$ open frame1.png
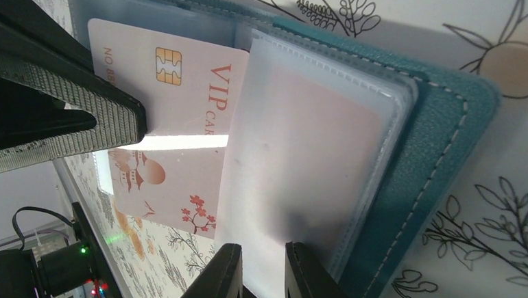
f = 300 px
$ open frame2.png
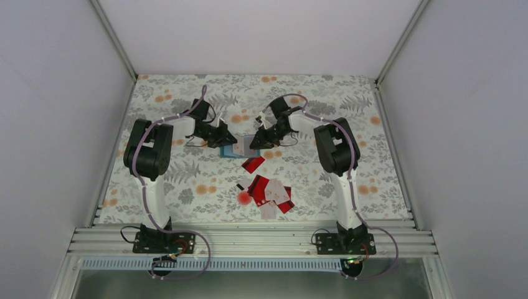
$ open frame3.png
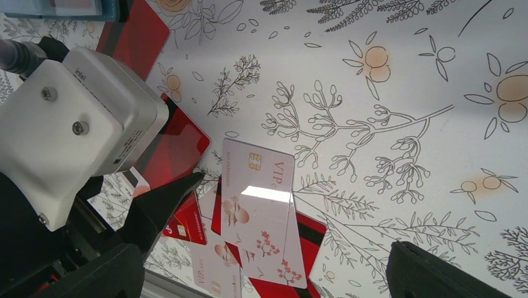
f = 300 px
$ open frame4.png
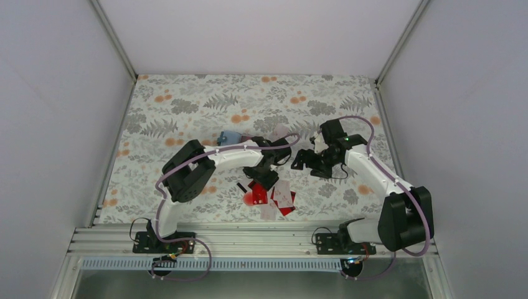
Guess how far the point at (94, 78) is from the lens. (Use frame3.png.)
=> 11.4 cm.
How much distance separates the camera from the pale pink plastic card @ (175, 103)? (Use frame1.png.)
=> 10.0 cm.
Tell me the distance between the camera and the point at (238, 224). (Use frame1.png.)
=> 11.0 cm.
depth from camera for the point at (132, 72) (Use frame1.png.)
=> 9.8 cm.
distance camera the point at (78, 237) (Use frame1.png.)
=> 47.1 cm.
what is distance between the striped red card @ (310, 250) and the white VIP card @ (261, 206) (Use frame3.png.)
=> 4.5 cm.
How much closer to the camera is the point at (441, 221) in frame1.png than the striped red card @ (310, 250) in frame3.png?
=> 13.4 cm.
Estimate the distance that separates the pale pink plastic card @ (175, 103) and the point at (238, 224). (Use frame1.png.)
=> 5.0 cm.
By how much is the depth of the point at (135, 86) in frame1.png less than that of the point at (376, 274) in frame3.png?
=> 8.3 cm.
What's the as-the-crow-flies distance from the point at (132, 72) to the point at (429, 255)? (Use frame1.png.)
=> 10.2 cm.
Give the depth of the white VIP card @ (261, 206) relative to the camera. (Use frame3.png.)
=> 20.7 cm.
